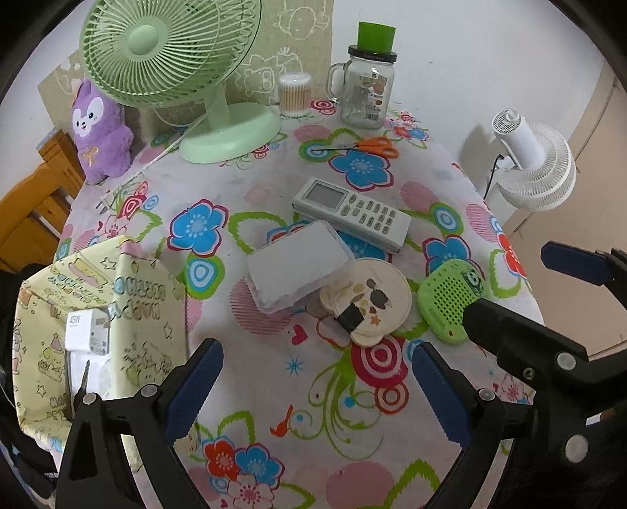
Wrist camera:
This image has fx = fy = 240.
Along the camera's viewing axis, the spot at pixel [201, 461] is 142mm out.
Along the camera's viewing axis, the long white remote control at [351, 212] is 233mm out.
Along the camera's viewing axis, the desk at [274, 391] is 176mm out.
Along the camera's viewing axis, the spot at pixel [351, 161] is 298mm out.
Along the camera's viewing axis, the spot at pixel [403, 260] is 232mm out.
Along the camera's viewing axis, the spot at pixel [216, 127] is 297mm out.
